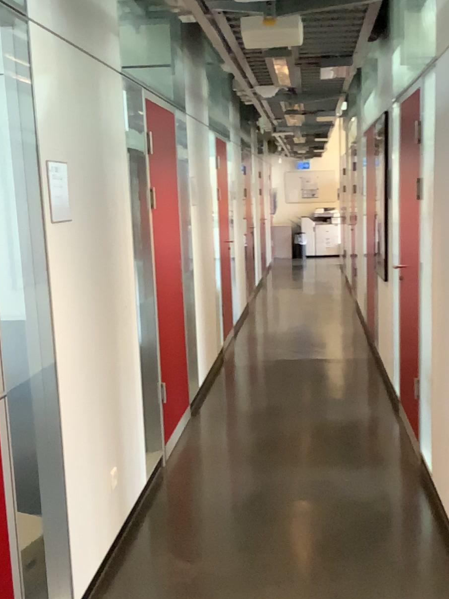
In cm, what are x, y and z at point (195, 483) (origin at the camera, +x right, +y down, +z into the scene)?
(-16, 100, 428)

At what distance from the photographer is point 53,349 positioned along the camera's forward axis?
2819mm

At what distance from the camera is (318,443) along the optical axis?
4.82 m

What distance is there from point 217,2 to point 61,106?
0.75 m

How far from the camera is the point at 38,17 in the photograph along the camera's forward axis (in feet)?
9.08

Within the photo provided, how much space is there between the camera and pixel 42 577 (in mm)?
2859

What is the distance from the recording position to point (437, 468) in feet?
12.1

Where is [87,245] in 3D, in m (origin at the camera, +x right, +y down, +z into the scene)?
(-0.56, -0.22, 3.28)

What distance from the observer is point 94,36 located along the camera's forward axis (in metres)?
3.48

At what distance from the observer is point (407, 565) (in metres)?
3.23

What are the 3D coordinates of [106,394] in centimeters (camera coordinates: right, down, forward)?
(-52, 42, 351)

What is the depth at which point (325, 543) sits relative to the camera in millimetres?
3470

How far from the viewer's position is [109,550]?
139 inches
